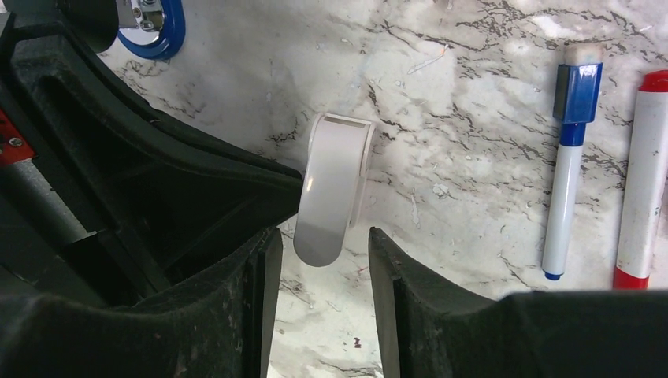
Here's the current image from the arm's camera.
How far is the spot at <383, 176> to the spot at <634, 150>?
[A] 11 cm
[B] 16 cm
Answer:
A
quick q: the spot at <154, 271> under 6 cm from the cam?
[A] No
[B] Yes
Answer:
A
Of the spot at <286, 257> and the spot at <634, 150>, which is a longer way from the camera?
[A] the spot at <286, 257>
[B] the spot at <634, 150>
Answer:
A
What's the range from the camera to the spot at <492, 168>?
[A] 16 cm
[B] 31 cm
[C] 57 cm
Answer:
A
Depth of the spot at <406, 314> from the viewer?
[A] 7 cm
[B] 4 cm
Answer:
A
